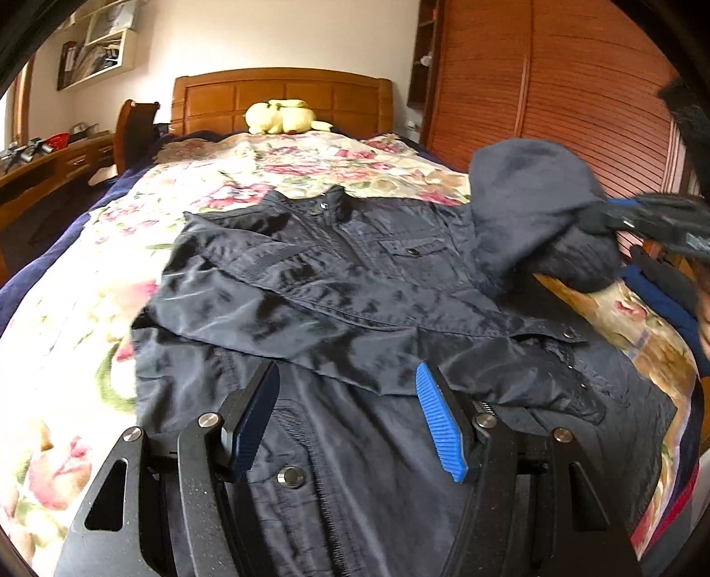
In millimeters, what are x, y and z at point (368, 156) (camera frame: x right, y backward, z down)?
(60, -1083, -555)

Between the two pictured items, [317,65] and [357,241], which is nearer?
[357,241]

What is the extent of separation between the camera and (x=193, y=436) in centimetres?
6.0

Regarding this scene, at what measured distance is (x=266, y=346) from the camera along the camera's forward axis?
8.13 inches

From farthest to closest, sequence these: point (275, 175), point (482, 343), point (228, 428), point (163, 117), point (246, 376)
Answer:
point (163, 117) → point (275, 175) → point (482, 343) → point (246, 376) → point (228, 428)

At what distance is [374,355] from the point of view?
22.0cm

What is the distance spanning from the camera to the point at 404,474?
144 mm

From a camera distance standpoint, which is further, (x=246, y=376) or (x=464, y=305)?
(x=464, y=305)

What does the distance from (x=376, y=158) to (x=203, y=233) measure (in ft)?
3.084

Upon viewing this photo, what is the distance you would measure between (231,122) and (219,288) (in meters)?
1.575

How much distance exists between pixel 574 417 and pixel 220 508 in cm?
26.4

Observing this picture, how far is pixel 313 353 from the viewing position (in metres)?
0.208

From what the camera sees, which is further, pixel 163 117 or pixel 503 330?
pixel 163 117

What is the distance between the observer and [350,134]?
161.2 cm

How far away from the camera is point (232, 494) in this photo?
4.47 inches

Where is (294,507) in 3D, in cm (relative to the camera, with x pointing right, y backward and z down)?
(-3.3, -11.8, 12.2)

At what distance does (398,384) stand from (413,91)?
2061 mm

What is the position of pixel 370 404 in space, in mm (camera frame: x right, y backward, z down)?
(11, -187, 83)

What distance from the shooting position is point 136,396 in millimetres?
162

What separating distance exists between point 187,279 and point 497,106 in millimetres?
1363

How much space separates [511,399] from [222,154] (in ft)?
4.295

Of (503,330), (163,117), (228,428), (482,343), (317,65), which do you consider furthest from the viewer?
(317,65)

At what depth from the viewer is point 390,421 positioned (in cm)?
17.7
